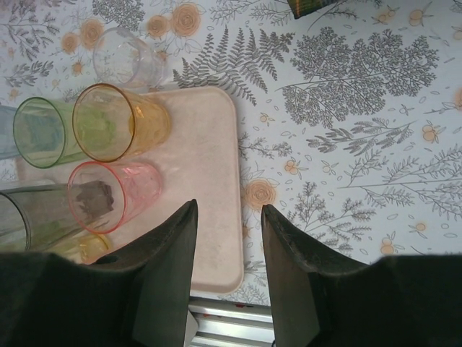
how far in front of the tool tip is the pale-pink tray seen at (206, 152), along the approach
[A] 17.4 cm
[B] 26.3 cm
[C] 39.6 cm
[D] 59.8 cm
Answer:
[A] 17.4 cm
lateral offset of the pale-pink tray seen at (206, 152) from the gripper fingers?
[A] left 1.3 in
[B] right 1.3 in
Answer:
[A] left 1.3 in
